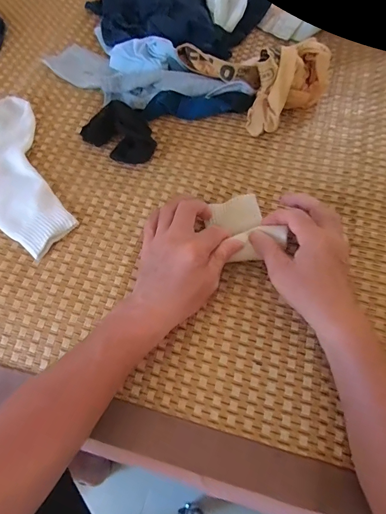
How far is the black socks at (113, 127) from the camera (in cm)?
47.8
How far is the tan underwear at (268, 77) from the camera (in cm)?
50.5
